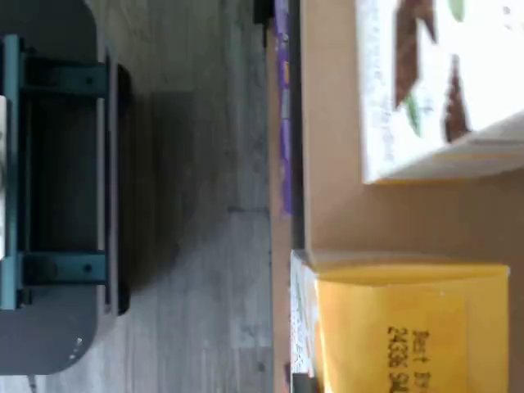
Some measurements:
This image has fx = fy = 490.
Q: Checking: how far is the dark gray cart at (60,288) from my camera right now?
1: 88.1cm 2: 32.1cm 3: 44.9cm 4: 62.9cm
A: 4
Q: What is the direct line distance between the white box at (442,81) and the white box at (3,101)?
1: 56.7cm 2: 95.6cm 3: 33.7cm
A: 1
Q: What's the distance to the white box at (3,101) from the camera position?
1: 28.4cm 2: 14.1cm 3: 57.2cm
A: 3
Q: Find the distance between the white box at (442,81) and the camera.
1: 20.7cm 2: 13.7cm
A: 2
